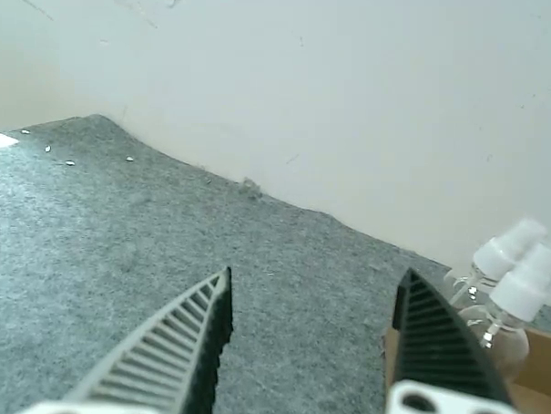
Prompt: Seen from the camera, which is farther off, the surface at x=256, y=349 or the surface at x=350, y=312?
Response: surface at x=350, y=312

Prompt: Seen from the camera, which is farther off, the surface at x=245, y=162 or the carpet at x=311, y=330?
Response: surface at x=245, y=162

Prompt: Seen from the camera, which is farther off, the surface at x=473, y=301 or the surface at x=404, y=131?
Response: surface at x=404, y=131

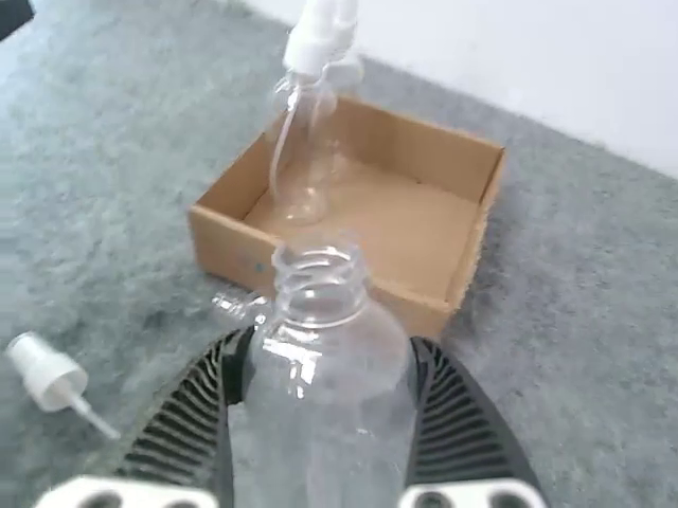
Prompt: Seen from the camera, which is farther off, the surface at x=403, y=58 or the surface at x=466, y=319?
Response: surface at x=403, y=58

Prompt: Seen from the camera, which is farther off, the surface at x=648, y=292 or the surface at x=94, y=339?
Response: surface at x=648, y=292

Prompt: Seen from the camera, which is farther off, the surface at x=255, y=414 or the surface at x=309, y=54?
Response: surface at x=309, y=54

